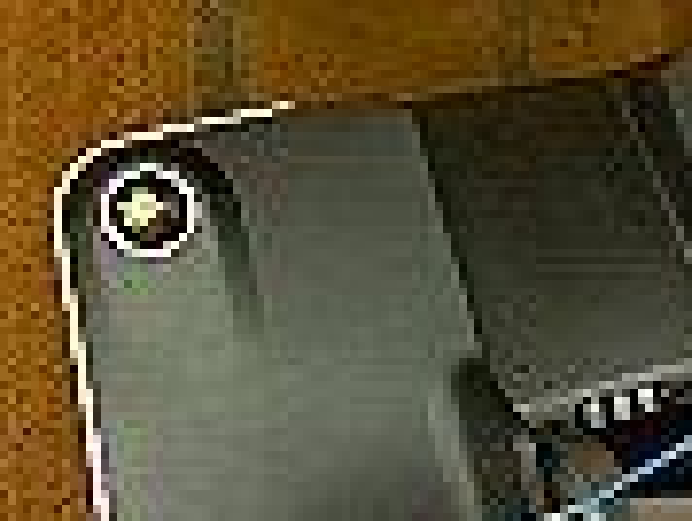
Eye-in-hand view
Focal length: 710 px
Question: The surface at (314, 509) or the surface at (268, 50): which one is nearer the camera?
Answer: surface at (314, 509)

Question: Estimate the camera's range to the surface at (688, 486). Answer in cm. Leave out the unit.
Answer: 31.0

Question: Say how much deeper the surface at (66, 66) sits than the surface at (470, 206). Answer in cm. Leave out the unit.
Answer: 24.9

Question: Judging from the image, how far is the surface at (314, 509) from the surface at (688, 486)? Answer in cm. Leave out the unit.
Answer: 19.8

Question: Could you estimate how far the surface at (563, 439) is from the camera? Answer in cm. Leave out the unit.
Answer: 40.1

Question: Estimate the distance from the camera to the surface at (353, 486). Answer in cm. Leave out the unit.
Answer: 39.5

